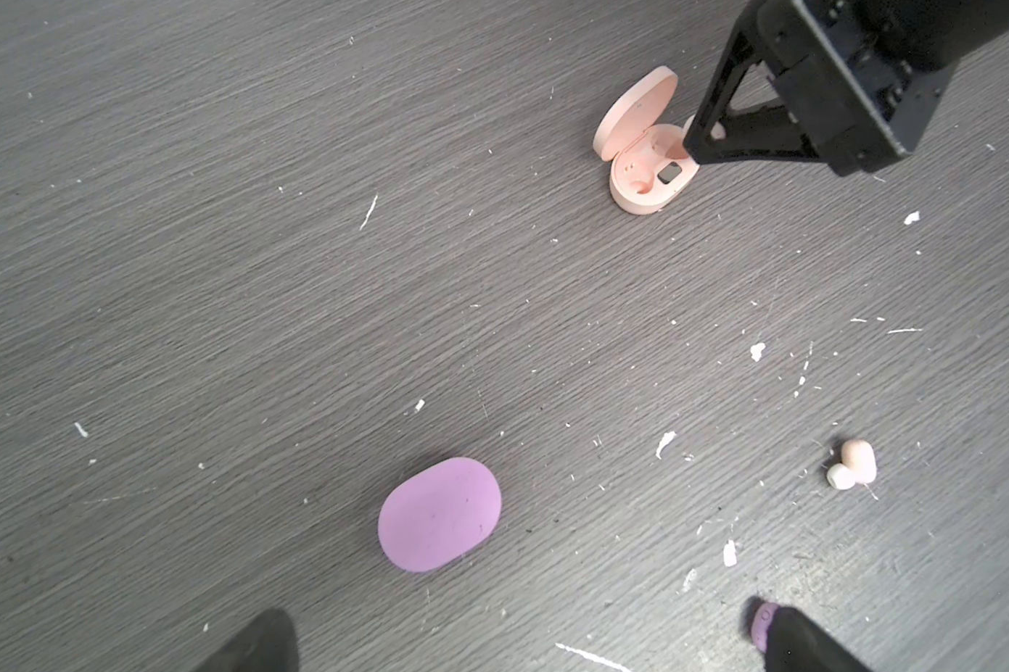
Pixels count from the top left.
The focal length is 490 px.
open gripper how much for the lilac-purple case at pixel (x=442, y=509)? Tell me briefly. Answer: Probably around 4.1cm.
Okay, and how long is the lilac-purple case at pixel (x=442, y=509)? Tell me briefly. Answer: About 5.9cm, I think.
Where along the depth axis is the lilac-purple case at pixel (x=442, y=509), counting from the camera? Tell me briefly. Answer: It's 22.8cm away.
Work out how far the peach-pink charging case at pixel (x=654, y=168) is from the camera's viewpoint. Tell me briefly. Answer: It's 28.9cm away.
